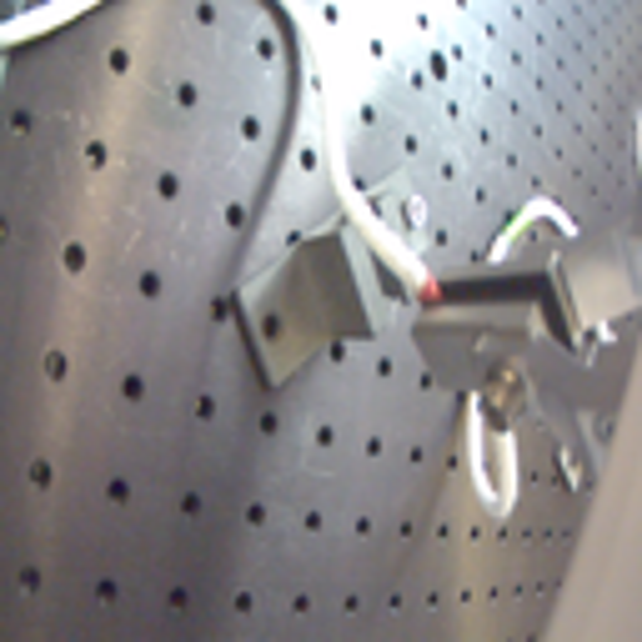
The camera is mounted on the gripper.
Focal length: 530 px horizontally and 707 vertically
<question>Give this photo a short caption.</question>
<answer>Metal brackets and cable on a pegboard</answer>
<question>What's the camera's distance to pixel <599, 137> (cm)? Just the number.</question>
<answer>33.3</answer>
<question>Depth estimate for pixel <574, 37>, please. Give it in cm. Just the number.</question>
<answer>31.8</answer>
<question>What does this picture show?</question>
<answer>A blurry, tilted close-up of a grey metal panel full of holes, with angled metal brackets, a white cable and a hanging white loop on it.</answer>
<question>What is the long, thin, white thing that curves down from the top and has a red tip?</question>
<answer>It looks like a white cable.</answer>
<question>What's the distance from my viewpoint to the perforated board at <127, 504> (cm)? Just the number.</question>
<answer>15.1</answer>
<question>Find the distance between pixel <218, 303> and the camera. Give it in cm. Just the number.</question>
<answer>17.6</answer>
